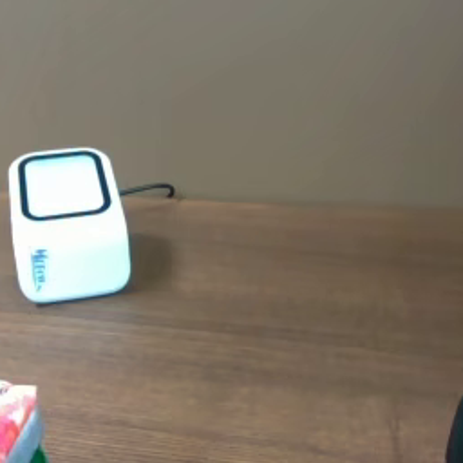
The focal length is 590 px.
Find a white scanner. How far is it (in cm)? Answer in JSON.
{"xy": [69, 228], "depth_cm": 46.6}
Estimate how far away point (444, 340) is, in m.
0.420
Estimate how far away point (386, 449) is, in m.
0.333
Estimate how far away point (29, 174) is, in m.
0.512
